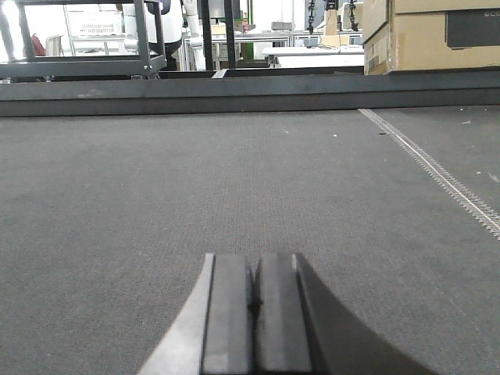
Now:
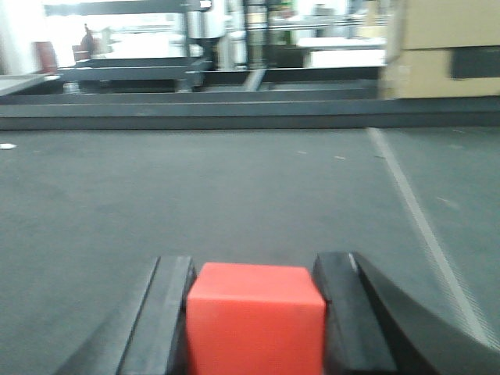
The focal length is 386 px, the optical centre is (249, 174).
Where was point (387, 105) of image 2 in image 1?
[377, 80]
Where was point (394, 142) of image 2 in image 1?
[395, 120]
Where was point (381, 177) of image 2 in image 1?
[392, 153]
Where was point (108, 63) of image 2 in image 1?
[50, 59]
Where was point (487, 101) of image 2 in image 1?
[490, 75]
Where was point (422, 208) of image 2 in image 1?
[458, 182]
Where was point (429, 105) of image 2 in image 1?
[427, 80]
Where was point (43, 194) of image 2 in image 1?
out of view
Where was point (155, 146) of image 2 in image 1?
[100, 131]
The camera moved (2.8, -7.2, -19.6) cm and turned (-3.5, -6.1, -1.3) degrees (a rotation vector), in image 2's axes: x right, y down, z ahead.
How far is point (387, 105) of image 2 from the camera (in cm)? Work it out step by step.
Match in image 1: (377, 80)
Lens distortion: small
With the camera's turn undone = (377, 80) rotated by (3.5, 6.1, 1.3) degrees = (430, 54)
Shift in y = 54 - 105 = -51 px
Pixels from centre = 54 - 174 = -120 px
Depth = (focal length * move down - pixels from centre * move ahead) / shift = (386 * (-7.2) - (-120) * (-19.6)) / (-51) = (-2779.2 - 2352) / (-51) = -5131.2 / (-51) = 100.6 cm
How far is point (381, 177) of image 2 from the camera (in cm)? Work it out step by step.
Match in image 1: (392, 153)
Lens distortion: small
With the camera's turn undone = (392, 153) rotated by (3.5, 6.1, 1.3) degrees = (442, 132)
Shift in x = 442 - 381 = 61 px
Pixels from centre = 442 - 249 = 193 px
Depth = (focal length * move right - pixels from centre * move ahead) / shift = (386 * 2.8 - 193 * (-19.6)) / 61 = (1080.8 - (-3782.8)) / 61 = 4863.6 / 61 = 79.7 cm
